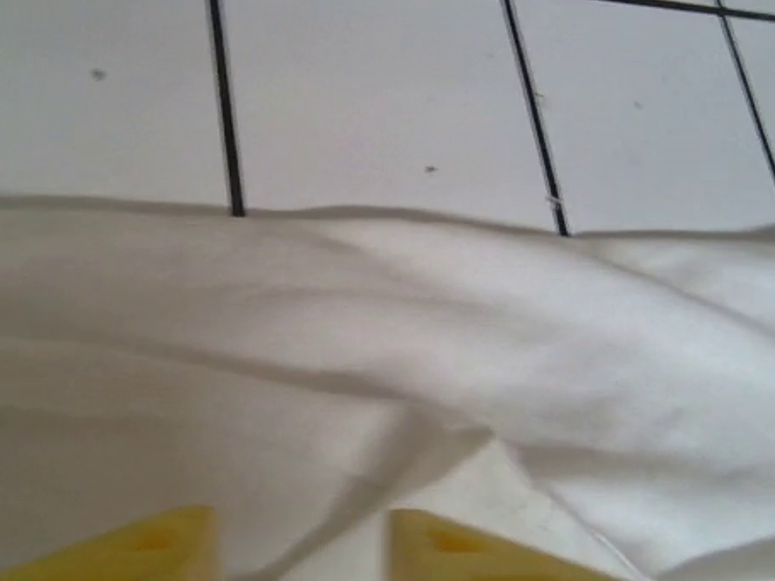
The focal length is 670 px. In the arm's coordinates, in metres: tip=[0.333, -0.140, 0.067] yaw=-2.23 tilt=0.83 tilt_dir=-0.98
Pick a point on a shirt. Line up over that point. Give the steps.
Shirt: at (90, 377)
Going straight down, the gripper lands at: (211, 533)
Gap right in the picture ≈ -0.028 m
Gap up in the picture ≈ 0.033 m
Picture right, in the arm's axes = (cos(yaw), sin(yaw)) = (cos(-2.23), sin(-2.23)) = (-0.612, -0.790)
Picture up, in the arm's axes = (-sin(yaw), cos(yaw)) = (0.790, -0.612)
Move = gap right * picture right + gap up * picture up = -0.028 * (-0.612, -0.790) + 0.033 * (0.790, -0.612) = (0.043, 0.002) m
Target = tip + move = (0.333, -0.140) + (0.043, 0.002) = (0.376, -0.138) m
Distance to move = sqrt(0.043^2 + 0.002^2) = 0.043 m
Lined up before the move (within 0.02 m)? 0.043 >= 0.02, so no
